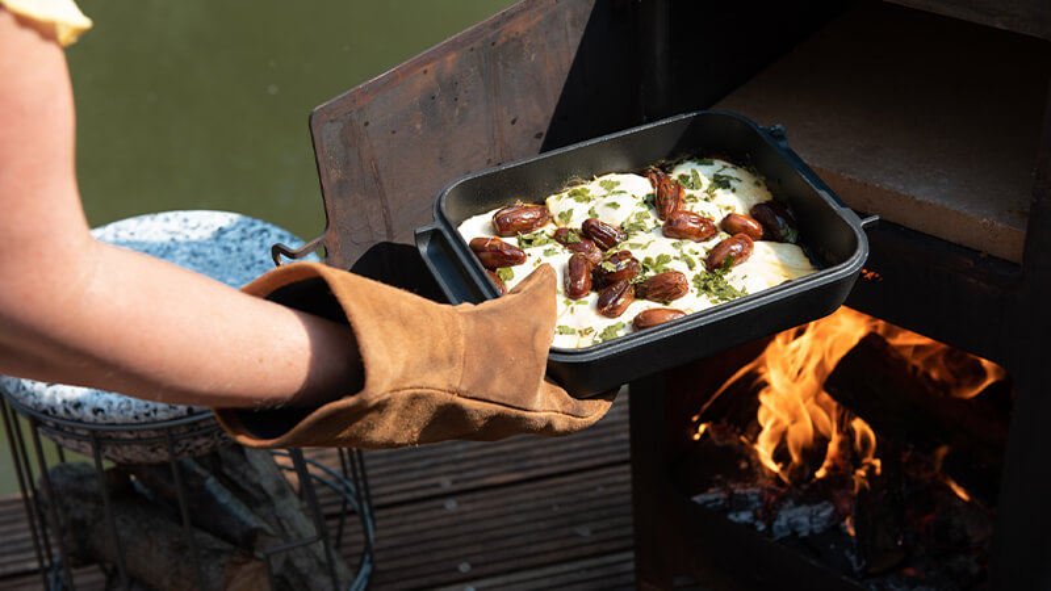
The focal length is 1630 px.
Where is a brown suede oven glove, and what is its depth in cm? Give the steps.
Pixel: (423, 365)
Opposite edges: (218, 409), (612, 393)
Size in pixels = √((612 − 218)² + (409 − 393)²) = 394 px
Physical size ≈ 24.8 cm
Distance from the camera = focal length × physical size / size in pixels = 1630 × 24.8 / 394 = 102.6 cm
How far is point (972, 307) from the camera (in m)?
1.297
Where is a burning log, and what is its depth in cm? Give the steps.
Pixel: (920, 413)
Opposite edges: (841, 359), (1000, 468)
Size in pixels = √((1000 − 841)² + (468 − 359)²) = 193 px
Physical size ≈ 19.0 cm
Distance from the camera = focal length × physical size / size in pixels = 1630 × 19.0 / 193 = 160.5 cm
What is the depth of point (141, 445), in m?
1.551
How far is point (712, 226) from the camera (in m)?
1.308
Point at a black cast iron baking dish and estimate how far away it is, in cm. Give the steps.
Pixel: (637, 154)
Opposite edges: (417, 240), (866, 244)
Size in pixels = √((866 − 417)² + (244 − 240)²) = 449 px
Physical size ≈ 35.3 cm
Distance from the camera = focal length × physical size / size in pixels = 1630 × 35.3 / 449 = 128.1 cm
